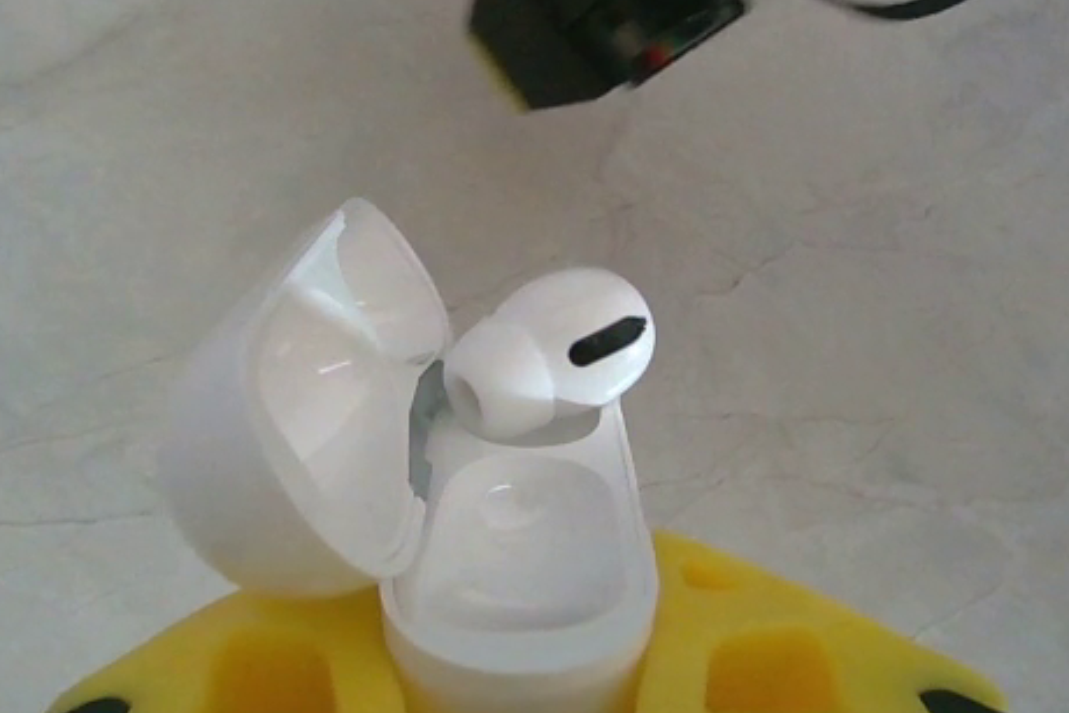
In a depth map coloured red for near and blue for far, would the lid be redder than the white earbud at (563, 349)? -> yes
Imagine a barrier running down the left edge of the frame. Which would be nearer to it sideways, the white earbud at (563, 349) or the lid? -> the lid
To drag a cursor across this photo from the lid to the white earbud at (563, 349), which way would you move the mouse, left or right? -> right
If the white earbud at (563, 349) and the lid were towed in a line straight toward the camera, would the white earbud at (563, 349) be in front? -> no
